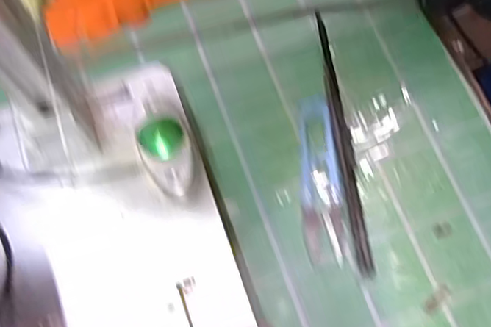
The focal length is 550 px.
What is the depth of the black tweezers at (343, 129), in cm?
33.8
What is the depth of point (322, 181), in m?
0.331
